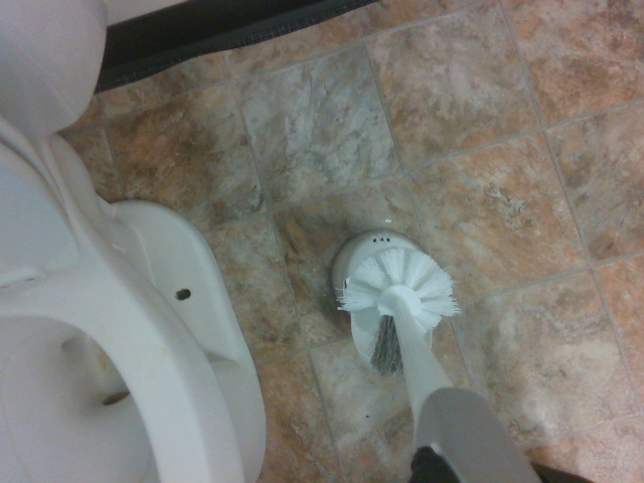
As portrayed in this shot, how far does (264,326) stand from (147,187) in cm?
25.9

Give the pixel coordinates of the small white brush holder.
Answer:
(380, 247)

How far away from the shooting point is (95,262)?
0.48 metres

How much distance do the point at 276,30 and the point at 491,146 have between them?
34.4 cm

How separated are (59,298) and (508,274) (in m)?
0.56

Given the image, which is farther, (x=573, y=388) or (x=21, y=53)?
(x=573, y=388)

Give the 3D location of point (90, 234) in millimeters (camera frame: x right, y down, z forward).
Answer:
(-181, 0, 478)

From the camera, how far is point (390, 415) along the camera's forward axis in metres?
0.81

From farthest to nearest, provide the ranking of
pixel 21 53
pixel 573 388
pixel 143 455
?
pixel 573 388 > pixel 143 455 > pixel 21 53

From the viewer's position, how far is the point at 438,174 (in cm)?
83.8

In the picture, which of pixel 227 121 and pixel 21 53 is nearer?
pixel 21 53

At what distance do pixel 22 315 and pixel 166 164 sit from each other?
0.42 m

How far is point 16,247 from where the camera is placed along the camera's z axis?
376 millimetres

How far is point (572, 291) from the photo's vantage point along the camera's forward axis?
807mm

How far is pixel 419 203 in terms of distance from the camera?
0.84 m

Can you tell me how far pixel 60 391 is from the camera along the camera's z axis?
0.69 meters

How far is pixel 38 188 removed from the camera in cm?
31.6

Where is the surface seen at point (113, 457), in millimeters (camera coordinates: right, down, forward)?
(-222, 235, 652)
